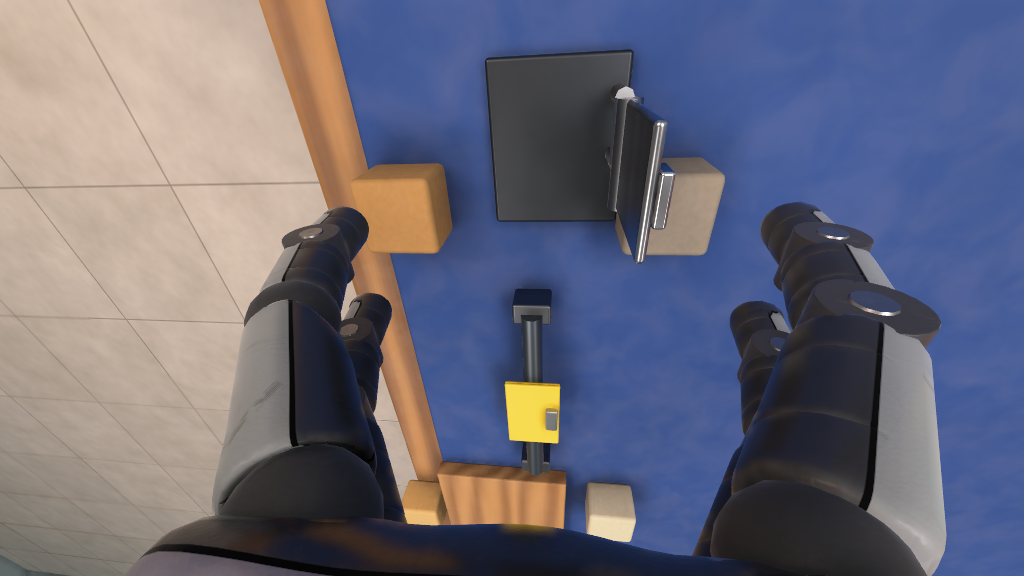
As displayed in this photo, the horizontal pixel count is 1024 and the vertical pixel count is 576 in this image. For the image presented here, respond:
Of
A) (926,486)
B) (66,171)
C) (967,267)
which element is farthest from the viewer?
(66,171)

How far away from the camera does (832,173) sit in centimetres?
27.2

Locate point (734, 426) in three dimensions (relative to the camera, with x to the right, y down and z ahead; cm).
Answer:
(25.9, 16.1, 42.7)

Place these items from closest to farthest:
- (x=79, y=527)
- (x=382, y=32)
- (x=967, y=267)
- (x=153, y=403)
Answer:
(x=382, y=32) → (x=967, y=267) → (x=153, y=403) → (x=79, y=527)

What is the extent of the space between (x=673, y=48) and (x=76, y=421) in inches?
136.60

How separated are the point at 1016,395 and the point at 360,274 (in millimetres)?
665

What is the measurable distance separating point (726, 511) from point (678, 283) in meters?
0.32

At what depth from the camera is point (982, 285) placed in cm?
30.5

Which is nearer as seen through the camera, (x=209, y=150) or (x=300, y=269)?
(x=300, y=269)

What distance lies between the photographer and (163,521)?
9.423 feet

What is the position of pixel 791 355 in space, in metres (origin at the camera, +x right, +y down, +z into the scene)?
(0.047, 0.011, 0.062)

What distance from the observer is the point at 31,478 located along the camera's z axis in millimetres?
2712

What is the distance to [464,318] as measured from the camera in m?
0.39

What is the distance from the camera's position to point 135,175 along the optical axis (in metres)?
1.26

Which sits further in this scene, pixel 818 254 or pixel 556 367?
pixel 556 367

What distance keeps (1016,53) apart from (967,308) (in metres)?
0.20

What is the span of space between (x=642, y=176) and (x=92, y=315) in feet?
8.12

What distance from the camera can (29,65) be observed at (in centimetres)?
109.7

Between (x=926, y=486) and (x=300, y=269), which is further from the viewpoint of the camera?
(x=300, y=269)

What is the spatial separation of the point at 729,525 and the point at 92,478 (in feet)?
13.60

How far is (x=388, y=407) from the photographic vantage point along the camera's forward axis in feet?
5.86

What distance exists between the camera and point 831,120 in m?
0.25

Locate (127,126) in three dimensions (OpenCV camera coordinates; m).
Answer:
(-1.220, -0.512, 1.166)
